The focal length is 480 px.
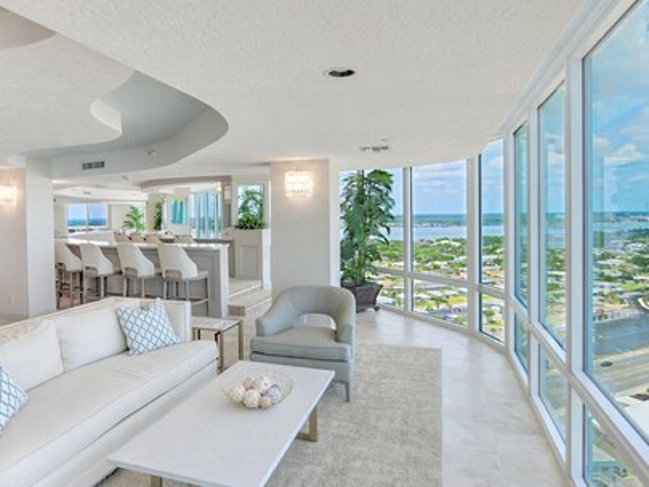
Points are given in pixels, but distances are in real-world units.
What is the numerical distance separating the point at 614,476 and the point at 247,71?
276 cm

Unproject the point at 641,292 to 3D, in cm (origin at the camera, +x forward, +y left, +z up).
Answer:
(235, -140, -23)

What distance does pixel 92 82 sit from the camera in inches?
119

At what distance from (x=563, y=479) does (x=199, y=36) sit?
318cm

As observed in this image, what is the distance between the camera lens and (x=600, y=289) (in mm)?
2910

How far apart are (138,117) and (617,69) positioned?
15.8 feet

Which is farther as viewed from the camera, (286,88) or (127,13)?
(286,88)

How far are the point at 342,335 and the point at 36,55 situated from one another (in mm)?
3043

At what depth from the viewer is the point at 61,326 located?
3.17m

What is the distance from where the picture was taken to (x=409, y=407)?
3.98 meters

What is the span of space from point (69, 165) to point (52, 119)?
4.48m

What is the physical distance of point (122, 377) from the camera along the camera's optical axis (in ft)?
9.70

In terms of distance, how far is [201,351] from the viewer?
376cm

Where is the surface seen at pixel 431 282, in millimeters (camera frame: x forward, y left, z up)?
(7597, -1591, -622)

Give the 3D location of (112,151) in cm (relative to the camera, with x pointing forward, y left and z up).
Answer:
(769, 353, 153)

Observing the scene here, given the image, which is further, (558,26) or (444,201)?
(444,201)

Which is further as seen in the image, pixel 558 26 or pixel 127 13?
pixel 558 26

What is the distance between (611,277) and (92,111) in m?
3.75

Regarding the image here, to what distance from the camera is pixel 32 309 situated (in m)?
6.75

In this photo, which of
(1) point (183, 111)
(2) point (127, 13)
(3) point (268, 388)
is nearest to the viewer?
(2) point (127, 13)

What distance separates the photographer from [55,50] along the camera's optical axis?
98.4 inches

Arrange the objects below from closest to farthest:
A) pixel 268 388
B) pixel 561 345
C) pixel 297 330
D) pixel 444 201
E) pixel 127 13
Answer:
pixel 127 13 < pixel 268 388 < pixel 561 345 < pixel 297 330 < pixel 444 201

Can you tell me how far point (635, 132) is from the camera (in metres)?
2.43
